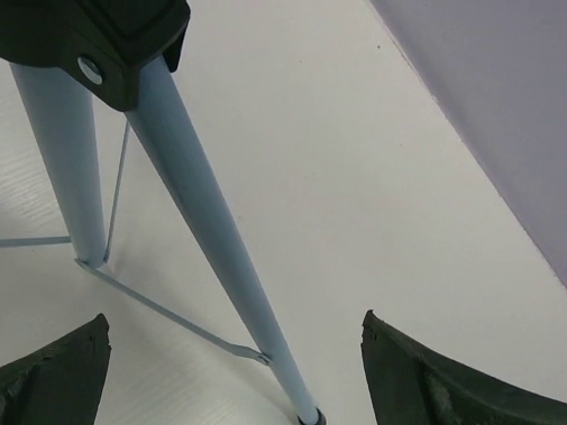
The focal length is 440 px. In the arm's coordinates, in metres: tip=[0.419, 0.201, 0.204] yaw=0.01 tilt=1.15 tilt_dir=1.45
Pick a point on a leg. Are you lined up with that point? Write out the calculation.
Leg: pixel (161, 122)
Where the gripper would land if lowered straight down: (171, 361)
Offset right in the picture ≈ -0.030 m
Offset up in the picture ≈ 0.050 m
Picture right, in the arm's axes = (cos(yaw), sin(yaw)) = (cos(0.01), sin(0.01)) = (1.000, 0.010)
Picture up, in the arm's axes = (-sin(yaw), cos(yaw)) = (-0.010, 1.000)
Move = offset right * picture right + offset up * picture up = -0.030 * (1.000, 0.010) + 0.050 * (-0.010, 1.000) = (-0.030, 0.050) m
Target = tip + move = (0.419, 0.201) + (-0.030, 0.050) = (0.389, 0.251) m
Length of the move = sqrt((-0.030)^2 + 0.050^2) = 0.058 m
Lined up (within 0.02 m)? 0.058 >= 0.02, so no
